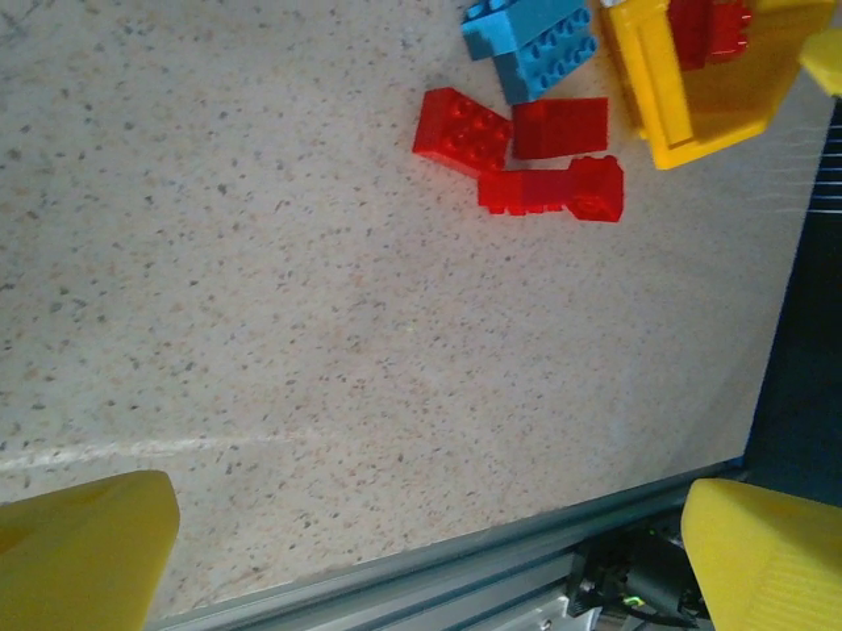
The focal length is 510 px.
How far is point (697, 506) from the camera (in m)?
0.088
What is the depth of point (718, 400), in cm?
59.0
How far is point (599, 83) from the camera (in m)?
0.344
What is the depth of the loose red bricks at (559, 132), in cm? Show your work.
Actual size: about 3.1 cm
Opposite edges: (559, 98), (560, 155)
Size in the image = sqrt((560 - 559)^2 + (155 - 98)^2) = 57 px
Depth = focal length * actual size / size in the image = 510 * 3.1 / 57 = 27.7 cm
